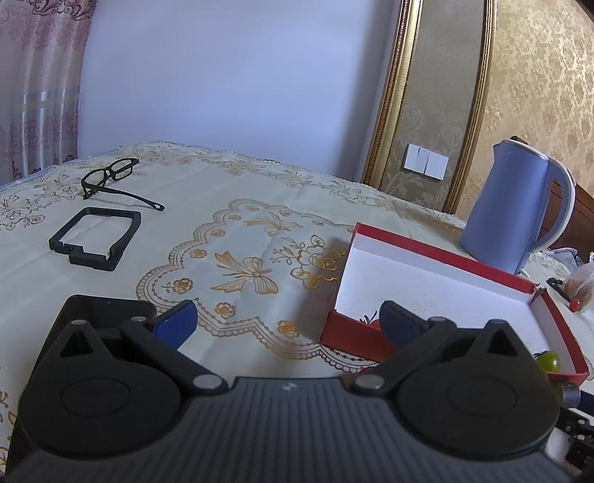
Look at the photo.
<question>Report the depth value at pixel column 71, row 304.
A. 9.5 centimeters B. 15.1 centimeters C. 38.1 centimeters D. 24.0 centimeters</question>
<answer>B. 15.1 centimeters</answer>
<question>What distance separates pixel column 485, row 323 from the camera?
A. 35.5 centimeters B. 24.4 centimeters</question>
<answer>B. 24.4 centimeters</answer>
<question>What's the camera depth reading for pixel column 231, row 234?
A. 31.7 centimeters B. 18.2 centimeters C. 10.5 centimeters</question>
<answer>A. 31.7 centimeters</answer>
